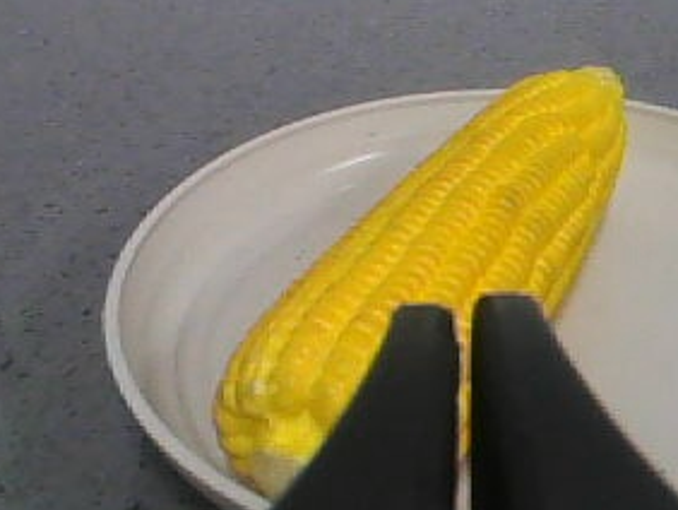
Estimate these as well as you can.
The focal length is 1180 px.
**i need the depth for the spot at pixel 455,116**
0.369 m or so.

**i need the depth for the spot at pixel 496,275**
0.260 m or so.

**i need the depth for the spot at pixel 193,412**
0.281 m or so.

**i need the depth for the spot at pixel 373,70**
0.453 m or so.

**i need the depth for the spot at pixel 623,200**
0.344 m or so.

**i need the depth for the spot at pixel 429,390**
0.098 m or so.

